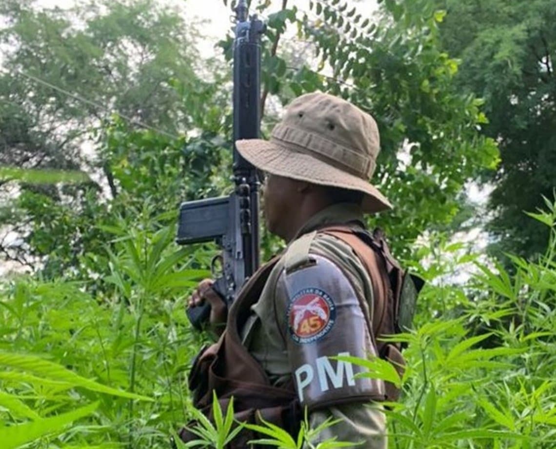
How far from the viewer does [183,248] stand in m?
1.85

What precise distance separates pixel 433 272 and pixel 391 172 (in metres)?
2.11

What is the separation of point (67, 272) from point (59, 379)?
383 centimetres

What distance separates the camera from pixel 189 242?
193 cm

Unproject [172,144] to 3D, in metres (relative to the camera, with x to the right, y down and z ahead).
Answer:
(-0.45, -0.34, 4.10)

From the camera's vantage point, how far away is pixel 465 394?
1.38 m

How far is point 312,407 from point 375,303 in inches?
10.9

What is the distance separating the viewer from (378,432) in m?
1.45

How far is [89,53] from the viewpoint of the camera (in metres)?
0.83

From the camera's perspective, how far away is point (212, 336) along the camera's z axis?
1.84 metres

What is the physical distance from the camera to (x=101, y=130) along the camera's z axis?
4.61 m

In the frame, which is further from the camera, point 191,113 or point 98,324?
point 191,113

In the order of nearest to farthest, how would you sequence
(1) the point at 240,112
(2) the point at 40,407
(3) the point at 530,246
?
(2) the point at 40,407, (1) the point at 240,112, (3) the point at 530,246

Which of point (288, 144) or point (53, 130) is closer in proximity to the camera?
point (53, 130)

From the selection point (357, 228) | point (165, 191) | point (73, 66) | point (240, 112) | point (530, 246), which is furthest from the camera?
point (530, 246)

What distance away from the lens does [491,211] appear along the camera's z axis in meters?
13.0

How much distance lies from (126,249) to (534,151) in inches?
441

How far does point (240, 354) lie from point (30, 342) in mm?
339

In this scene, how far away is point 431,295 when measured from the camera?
7.30 ft

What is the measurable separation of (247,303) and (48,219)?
2.92m

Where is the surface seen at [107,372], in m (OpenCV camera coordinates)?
(-0.27, 0.24, 1.55)

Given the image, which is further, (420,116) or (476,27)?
(476,27)

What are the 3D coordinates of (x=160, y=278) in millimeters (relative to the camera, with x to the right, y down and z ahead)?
(-200, 92, 1648)
